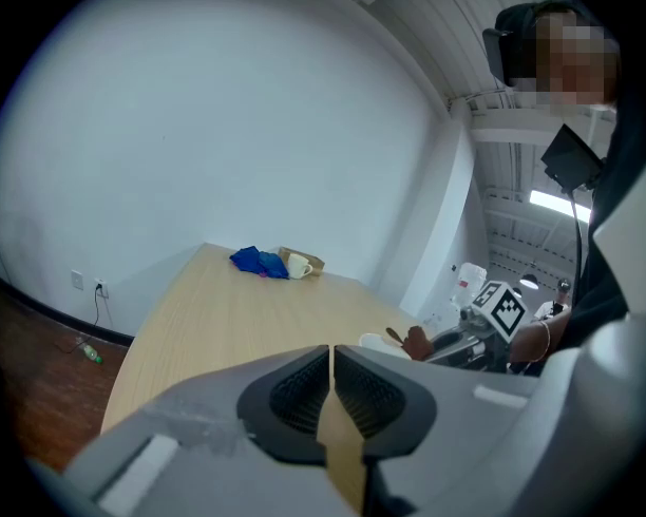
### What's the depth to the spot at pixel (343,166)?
Roughly 805mm.

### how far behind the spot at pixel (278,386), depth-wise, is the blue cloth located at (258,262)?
Roughly 509mm.

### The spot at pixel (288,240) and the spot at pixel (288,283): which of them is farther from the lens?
The spot at pixel (288,240).

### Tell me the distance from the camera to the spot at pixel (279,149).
Roughly 658mm.

